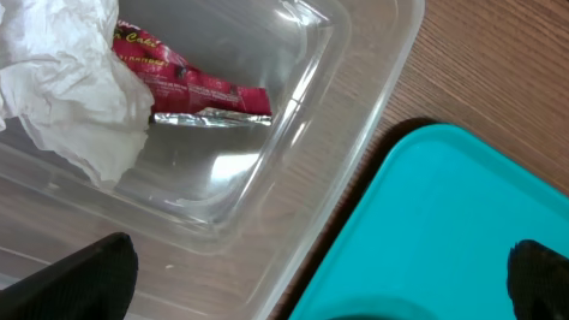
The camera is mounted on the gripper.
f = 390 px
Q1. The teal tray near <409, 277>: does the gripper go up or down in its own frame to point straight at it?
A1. Down.

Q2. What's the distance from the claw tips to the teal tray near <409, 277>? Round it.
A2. Approx. 25 cm.

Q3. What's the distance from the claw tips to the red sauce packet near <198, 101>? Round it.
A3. Approx. 15 cm.

